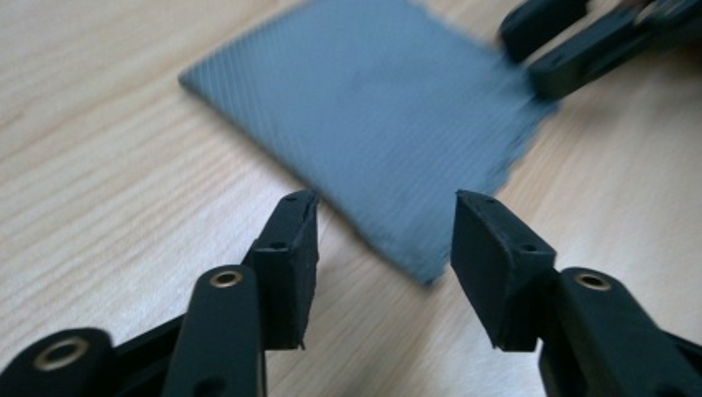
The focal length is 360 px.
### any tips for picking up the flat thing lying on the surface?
pinch a corner and lift gently

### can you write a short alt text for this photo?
a blue-grey cloth lies on a pale wood-grain surface with black gripper parts around it.

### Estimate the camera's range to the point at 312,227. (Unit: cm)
I'd estimate 8.9 centimetres.

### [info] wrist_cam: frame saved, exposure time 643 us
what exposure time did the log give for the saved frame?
the log gave an exposure time of 643 us.

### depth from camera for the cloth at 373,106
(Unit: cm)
Looks like 15.3 centimetres.

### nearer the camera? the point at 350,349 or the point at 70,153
The point at 350,349, by the look of it.

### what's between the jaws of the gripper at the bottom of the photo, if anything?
nothing gripped, the jaws are apart

